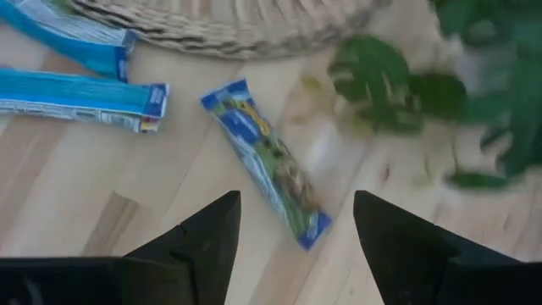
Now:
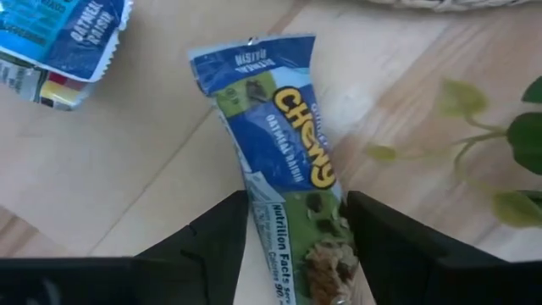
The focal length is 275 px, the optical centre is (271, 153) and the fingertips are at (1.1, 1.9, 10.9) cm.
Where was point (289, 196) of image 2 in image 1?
[256, 146]
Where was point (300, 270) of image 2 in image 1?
[274, 181]
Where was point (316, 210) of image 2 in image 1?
[270, 147]
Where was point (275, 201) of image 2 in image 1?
[252, 153]
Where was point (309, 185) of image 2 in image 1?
[262, 136]
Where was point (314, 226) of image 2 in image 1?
[273, 156]
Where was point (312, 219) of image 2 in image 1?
[271, 153]
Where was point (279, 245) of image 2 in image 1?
[261, 174]
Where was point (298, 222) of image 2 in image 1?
[266, 158]
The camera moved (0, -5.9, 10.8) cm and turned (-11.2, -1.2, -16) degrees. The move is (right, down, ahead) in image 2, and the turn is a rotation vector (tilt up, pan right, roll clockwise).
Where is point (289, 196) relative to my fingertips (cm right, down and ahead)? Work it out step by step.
In image 1: (256, 146)
Lens distortion: small
Corrected for the turn = (256, 146) rotated by (11.2, 1.2, 16) degrees = (272, 89)
Disparity in y = 89 - 196 = -107 px
Pixels from centre = 89 - 153 = -64 px
Depth = (focal length * move down - pixels from centre * move ahead) / disparity = (275 * (-5.9) - (-64) * 10.8) / (-107) = (-1622.5 - (-691.2)) / (-107) = -931.3 / (-107) = 8.7 cm
Right of the camera = (x - centre x) * depth / focal length = (289 - 271) * 8.7 / 275 = 0.6 cm
Down from the camera = (y - centre y) * depth / focal length = (196 - 153) * 8.7 / 275 = 1.4 cm
From the fingertips = (right, down, depth) - fingertips = (0.6, 1.4, 8.7) - (1.1, 1.9, 10.9) = (-0.5, -0.5, -2.2) cm
Between the fingers? maybe
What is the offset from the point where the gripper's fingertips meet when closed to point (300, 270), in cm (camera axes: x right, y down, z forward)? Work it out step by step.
In image 1: (274, 181)
Lens distortion: small
Corrected for the turn = (274, 181) rotated by (11.2, 1.2, 16) degrees = (279, 128)
Disparity in y = 128 - 270 = -142 px
Pixels from centre = 128 - 153 = -25 px
Depth = (focal length * move down - pixels from centre * move ahead) / disparity = (275 * (-5.9) - (-25) * 10.8) / (-142) = (-1622.5 - (-270)) / (-142) = -1352.5 / (-142) = 9.5 cm
Right of the camera = (x - centre x) * depth / focal length = (300 - 271) * 9.5 / 275 = 1.0 cm
Down from the camera = (y - centre y) * depth / focal length = (270 - 153) * 9.5 / 275 = 4.0 cm
From the fingertips = (right, down, depth) - fingertips = (1.0, 4.0, 9.5) - (1.1, 1.9, 10.9) = (-0.1, 2.1, -1.4) cm
Between the fingers? maybe
